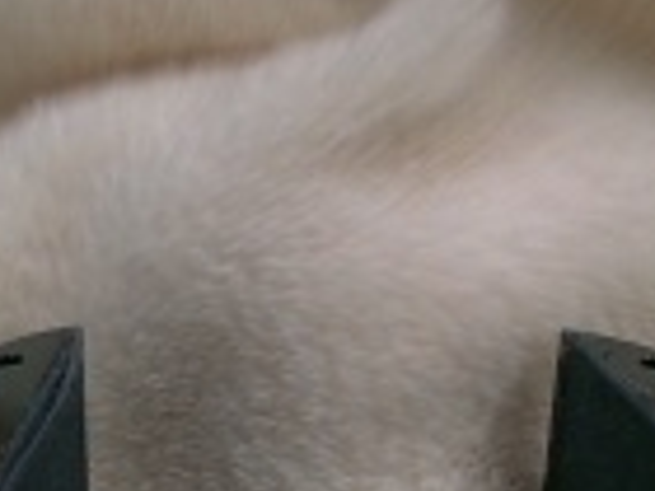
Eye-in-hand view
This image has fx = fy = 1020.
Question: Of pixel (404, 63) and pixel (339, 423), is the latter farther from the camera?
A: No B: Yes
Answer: A

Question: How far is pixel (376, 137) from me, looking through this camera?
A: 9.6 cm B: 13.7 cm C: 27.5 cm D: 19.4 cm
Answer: B

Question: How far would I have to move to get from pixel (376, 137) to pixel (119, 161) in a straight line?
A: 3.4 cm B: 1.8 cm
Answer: A

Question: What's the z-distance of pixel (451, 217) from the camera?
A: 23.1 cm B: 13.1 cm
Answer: B

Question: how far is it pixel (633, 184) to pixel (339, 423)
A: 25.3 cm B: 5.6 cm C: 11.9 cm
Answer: B

